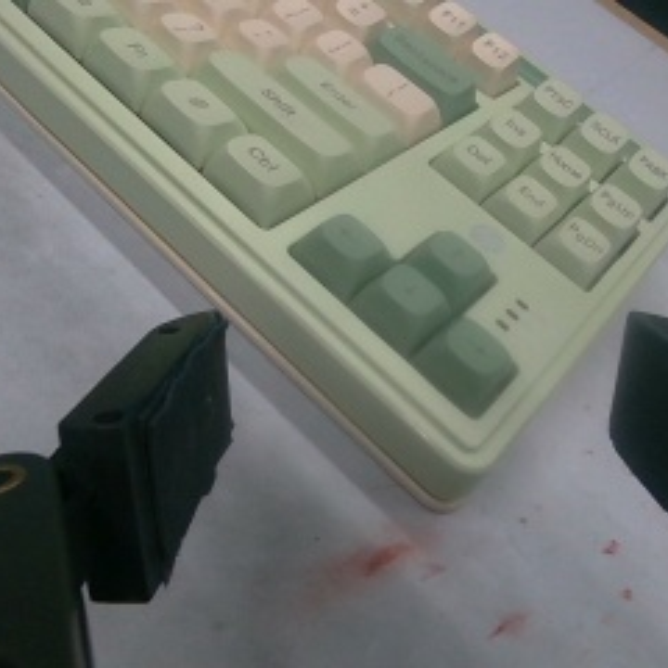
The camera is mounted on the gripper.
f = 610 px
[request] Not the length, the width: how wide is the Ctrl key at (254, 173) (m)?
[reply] Just about 0.023 meters.
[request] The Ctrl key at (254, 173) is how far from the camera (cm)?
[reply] It's roughly 14.2 centimeters from the lens.
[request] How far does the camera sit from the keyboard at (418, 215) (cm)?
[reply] It's roughly 16.1 centimeters from the lens.
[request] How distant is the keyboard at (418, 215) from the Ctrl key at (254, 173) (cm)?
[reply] 4.4 centimeters or so.
